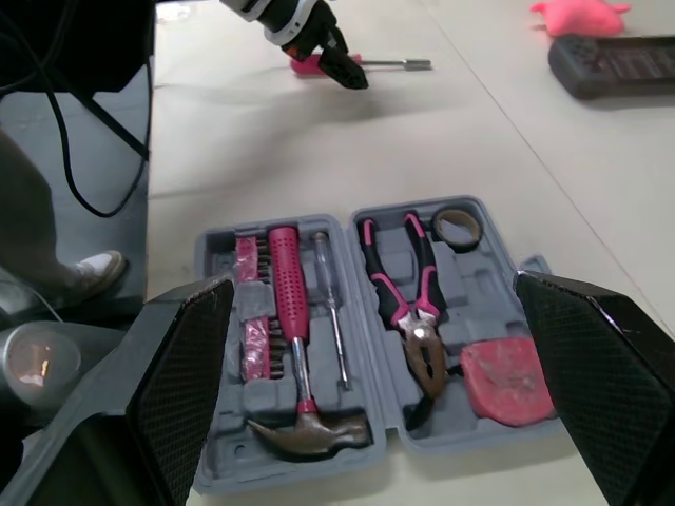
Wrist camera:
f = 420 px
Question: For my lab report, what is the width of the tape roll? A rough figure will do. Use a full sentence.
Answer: A gripper closing on the tape roll needs an opening of about 44 millimeters.

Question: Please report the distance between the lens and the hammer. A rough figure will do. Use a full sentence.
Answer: The image puts the hammer at a depth of 304 millimeters.

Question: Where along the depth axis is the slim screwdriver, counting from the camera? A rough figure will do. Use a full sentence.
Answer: The image puts the slim screwdriver at a depth of 328 millimeters.

